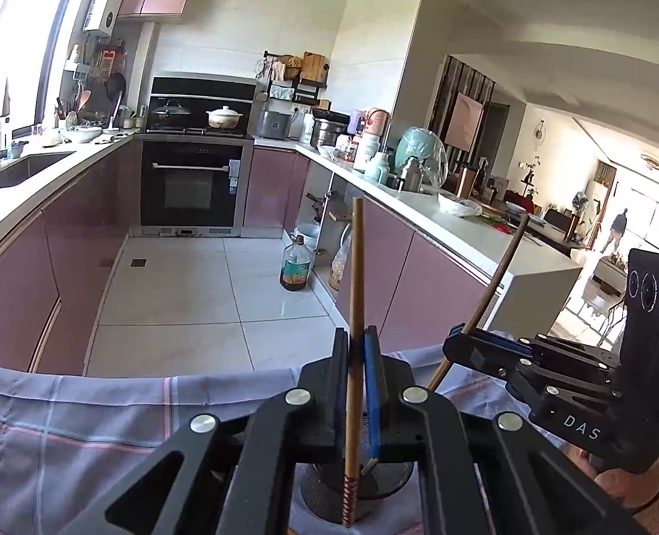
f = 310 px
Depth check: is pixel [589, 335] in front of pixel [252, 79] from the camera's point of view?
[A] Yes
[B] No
[B] No
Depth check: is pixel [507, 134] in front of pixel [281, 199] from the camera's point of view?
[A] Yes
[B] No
[B] No
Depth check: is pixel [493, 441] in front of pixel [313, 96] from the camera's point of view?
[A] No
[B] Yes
[B] Yes
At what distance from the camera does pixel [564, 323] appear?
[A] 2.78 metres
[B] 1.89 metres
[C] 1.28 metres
[A] 2.78 metres
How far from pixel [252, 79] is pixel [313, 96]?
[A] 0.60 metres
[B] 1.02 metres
[A] 0.60 metres
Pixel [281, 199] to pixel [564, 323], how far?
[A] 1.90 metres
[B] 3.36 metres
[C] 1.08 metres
[B] 3.36 metres
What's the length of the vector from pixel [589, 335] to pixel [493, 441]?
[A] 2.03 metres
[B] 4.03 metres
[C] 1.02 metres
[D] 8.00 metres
[B] 4.03 metres
